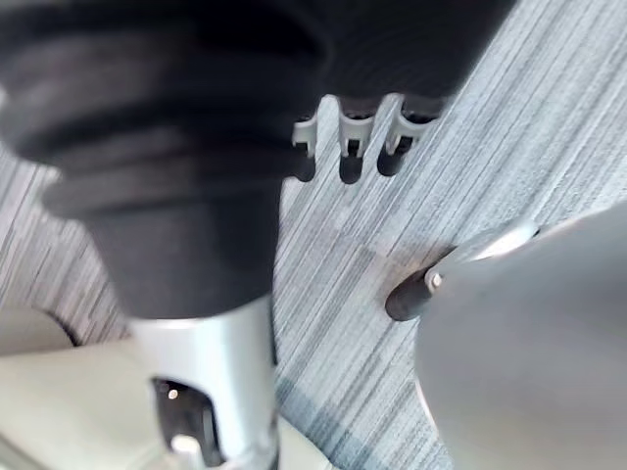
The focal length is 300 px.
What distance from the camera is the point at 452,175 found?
22.27 inches

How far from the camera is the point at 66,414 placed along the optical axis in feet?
1.155

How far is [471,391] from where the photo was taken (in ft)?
0.543

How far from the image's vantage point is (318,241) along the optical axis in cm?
64.6

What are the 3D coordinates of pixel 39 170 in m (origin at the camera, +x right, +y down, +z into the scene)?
(-0.946, -0.268, 1.034)

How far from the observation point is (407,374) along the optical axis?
22.00 inches

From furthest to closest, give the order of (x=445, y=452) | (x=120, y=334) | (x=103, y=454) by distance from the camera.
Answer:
1. (x=120, y=334)
2. (x=445, y=452)
3. (x=103, y=454)

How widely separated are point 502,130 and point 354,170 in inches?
19.31

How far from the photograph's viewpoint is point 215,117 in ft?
0.144

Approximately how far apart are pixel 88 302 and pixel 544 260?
107.0cm

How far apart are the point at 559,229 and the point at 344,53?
187 mm

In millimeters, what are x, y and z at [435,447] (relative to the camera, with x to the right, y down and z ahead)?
(234, 365, 531)

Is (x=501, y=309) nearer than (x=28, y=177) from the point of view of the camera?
Yes

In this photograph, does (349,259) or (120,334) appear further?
(120,334)

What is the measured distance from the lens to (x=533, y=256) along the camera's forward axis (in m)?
0.169

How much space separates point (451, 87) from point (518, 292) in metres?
0.141

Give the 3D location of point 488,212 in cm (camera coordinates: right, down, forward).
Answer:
(33.3, -6.1, 53.9)

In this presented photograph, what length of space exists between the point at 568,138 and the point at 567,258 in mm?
525

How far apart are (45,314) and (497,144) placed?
1.235 m

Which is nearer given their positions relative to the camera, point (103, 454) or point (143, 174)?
point (143, 174)

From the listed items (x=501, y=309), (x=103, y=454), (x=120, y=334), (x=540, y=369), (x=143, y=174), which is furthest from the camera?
(x=120, y=334)

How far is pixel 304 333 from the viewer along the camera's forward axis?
636 millimetres

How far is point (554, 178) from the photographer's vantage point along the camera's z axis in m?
0.511
